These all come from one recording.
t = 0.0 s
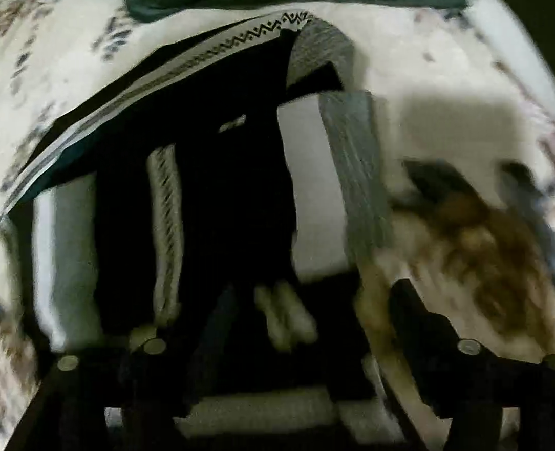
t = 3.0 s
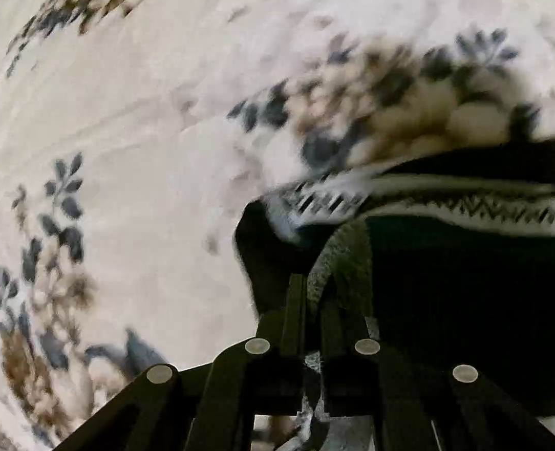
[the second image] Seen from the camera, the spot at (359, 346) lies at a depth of 8.0 cm.
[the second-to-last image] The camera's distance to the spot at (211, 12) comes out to 25.1 cm.
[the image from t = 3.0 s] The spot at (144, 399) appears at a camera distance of 6.3 cm.
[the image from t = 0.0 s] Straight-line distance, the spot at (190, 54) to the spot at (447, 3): 22.8 cm.
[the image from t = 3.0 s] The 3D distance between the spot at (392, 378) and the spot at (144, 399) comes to 6.0 cm.
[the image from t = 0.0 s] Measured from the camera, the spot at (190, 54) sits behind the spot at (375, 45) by 3.5 cm.
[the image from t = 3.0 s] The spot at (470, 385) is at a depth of 6.0 cm.
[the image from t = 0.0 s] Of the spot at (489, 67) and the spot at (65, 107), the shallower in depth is the spot at (489, 67).
